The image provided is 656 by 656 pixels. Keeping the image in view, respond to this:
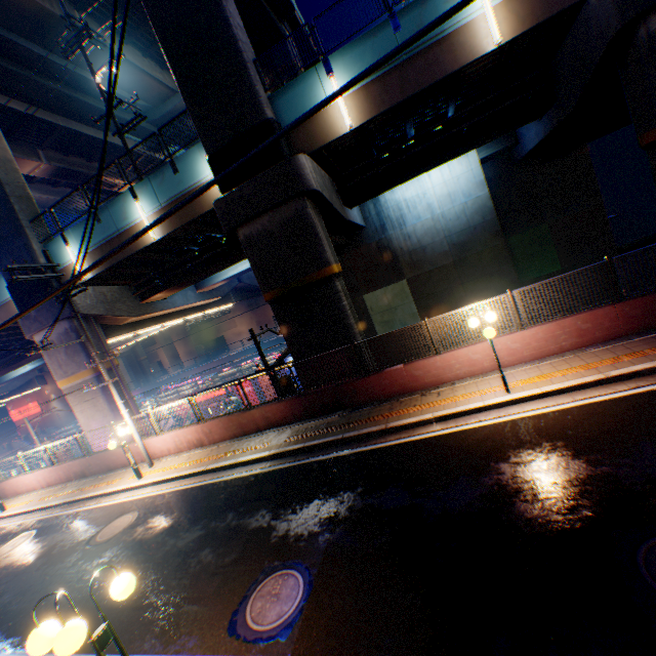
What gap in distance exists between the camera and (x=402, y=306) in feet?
70.9

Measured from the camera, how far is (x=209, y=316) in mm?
65500

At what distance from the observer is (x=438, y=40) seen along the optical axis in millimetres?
10656

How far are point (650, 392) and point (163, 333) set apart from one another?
75.8 m

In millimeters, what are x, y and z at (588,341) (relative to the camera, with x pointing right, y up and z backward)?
(7462, -396, -9383)

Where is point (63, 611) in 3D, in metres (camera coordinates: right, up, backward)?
(-6.09, -6.51, -7.54)

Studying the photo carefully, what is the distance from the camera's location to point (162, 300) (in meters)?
22.1

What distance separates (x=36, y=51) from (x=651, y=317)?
32655 millimetres

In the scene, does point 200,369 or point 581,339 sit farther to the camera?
point 200,369

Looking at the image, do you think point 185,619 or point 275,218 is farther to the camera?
point 275,218

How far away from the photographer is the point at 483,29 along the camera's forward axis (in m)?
10.3

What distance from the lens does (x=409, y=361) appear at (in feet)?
35.6

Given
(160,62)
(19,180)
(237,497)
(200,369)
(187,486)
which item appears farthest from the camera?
(200,369)

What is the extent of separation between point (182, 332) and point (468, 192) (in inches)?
2423

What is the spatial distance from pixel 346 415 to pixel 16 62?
28.4 meters

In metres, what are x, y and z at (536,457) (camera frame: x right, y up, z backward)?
(4.08, -2.54, -6.42)

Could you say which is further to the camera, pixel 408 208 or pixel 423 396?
pixel 408 208

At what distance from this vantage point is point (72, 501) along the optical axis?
1435 centimetres

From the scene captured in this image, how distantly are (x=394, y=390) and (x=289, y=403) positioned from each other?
402cm

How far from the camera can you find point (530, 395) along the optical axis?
27.1 feet

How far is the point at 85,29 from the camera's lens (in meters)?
14.2

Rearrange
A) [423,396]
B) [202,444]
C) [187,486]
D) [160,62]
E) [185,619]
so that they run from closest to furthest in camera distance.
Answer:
1. [185,619]
2. [423,396]
3. [187,486]
4. [202,444]
5. [160,62]

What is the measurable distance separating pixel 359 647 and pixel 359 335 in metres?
9.81
